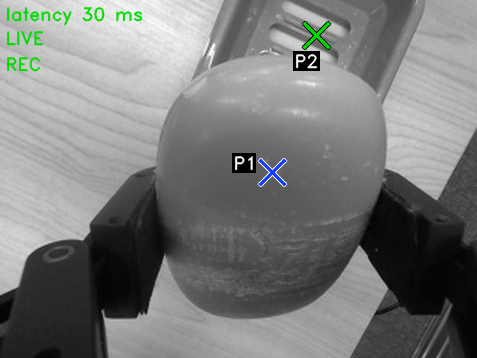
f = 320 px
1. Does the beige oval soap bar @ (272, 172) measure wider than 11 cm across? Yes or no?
No
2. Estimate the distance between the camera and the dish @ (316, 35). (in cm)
About 18.5 cm
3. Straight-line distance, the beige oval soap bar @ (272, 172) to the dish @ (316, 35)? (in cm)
About 14.4 cm
